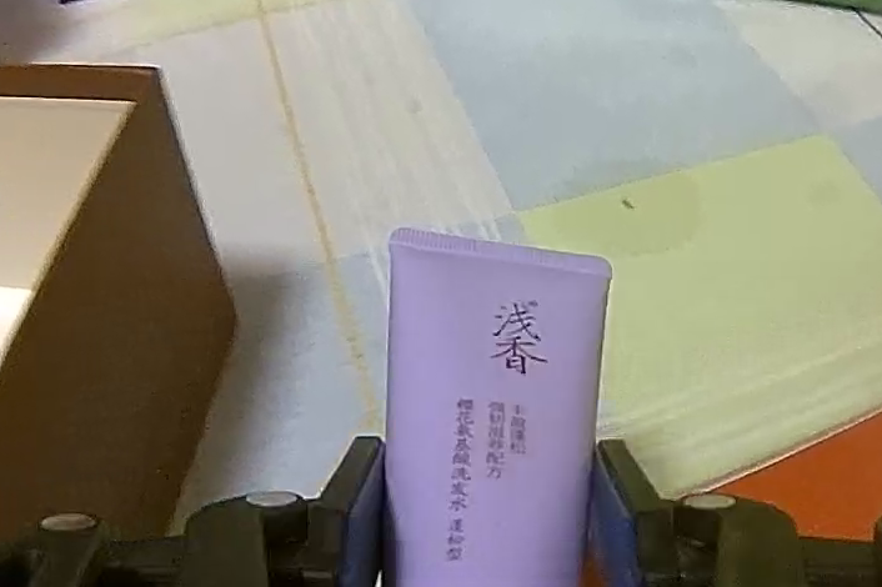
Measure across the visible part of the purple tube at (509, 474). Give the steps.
Real size: about 3.2 cm
Edges: (385, 471), (589, 476)
Size in the image = sqrt((589 - 385)^2 + (476 - 471)^2) = 204 px
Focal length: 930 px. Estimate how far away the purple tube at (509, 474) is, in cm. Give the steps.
Distance from the camera = focal length * real size / size in the image = 930 * 3.2 / 204 = 14.6 cm
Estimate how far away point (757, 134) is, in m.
0.400
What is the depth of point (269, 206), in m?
0.376
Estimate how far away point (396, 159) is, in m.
0.393
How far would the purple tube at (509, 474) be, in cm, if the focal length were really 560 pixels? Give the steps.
Distance from the camera = focal length * real size / size in the image = 560 * 3.2 / 204 = 8.8 cm
